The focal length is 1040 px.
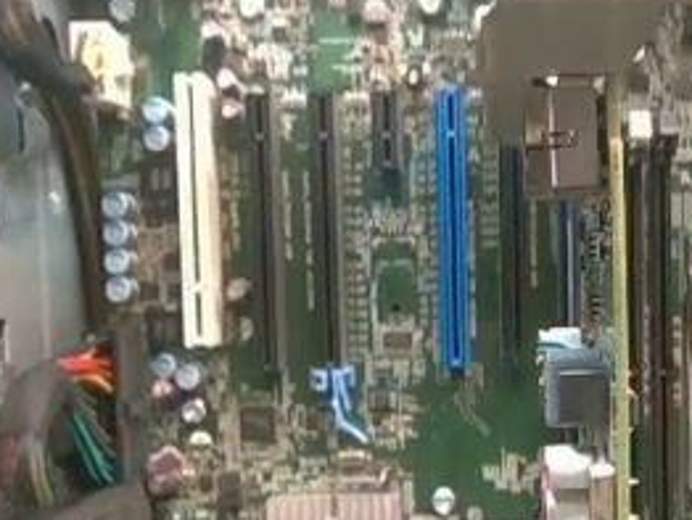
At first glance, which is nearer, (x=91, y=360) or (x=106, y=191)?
(x=91, y=360)

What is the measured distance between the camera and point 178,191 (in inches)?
14.01

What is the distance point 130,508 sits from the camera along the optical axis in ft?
1.036

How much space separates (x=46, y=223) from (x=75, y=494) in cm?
8.5

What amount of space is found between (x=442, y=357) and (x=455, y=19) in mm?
111

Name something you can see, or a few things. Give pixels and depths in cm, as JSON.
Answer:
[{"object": "motherboard", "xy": [386, 296], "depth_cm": 34.8}]

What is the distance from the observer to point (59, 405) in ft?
1.004

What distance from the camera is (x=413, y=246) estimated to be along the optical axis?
34.8 cm

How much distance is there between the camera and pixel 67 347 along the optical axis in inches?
13.41

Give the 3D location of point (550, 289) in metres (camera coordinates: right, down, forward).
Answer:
(0.067, 0.009, 0.339)

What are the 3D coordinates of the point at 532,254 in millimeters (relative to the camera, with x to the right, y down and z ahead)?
(61, -2, 340)

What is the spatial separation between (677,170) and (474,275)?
0.249ft

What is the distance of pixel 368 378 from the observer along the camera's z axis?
1.141ft

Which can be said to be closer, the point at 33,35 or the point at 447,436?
the point at 33,35

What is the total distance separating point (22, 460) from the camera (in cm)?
29.0

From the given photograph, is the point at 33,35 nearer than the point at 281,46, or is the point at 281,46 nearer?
the point at 33,35

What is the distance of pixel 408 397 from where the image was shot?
0.346 m

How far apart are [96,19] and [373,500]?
0.180 metres
